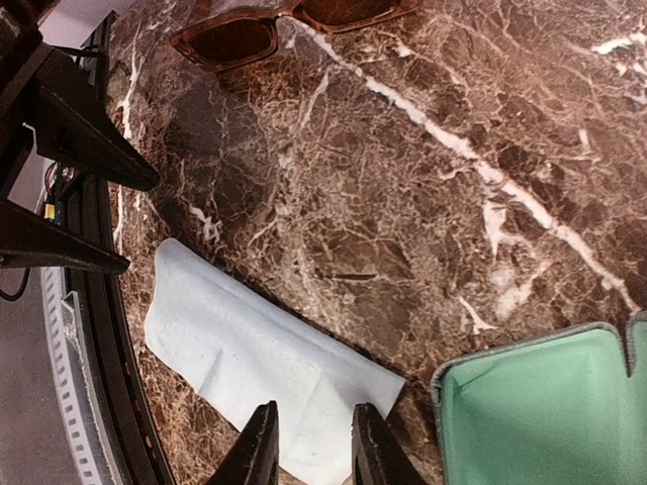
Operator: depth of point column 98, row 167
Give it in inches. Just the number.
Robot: 5.8
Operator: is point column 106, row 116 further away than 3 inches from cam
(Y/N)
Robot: Y
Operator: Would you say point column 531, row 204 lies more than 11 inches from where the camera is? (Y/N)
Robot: N
